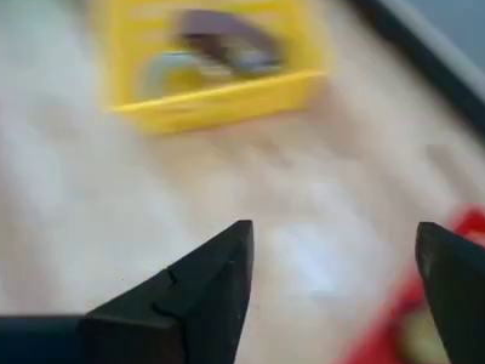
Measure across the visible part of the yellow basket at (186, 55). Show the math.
Physical span ≈ 15.2 cm
Edge pixels: (105, 68), (318, 34)
Span in pixels = sqrt((318 - 105)^2 + (68 - 34)^2) = 216 px
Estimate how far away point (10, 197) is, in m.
0.288
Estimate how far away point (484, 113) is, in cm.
31.0
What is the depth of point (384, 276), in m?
0.270
